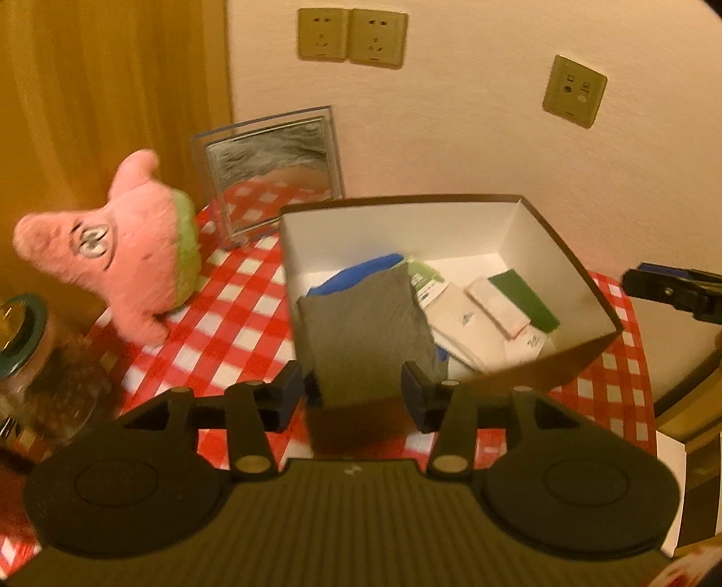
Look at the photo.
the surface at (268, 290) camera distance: 43.9 centimetres
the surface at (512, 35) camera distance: 32.1 centimetres
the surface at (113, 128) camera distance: 31.3 centimetres
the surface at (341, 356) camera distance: 33.3 centimetres
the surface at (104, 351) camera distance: 34.6 centimetres
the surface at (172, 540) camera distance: 3.6 centimetres
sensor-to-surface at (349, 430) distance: 26.0 centimetres
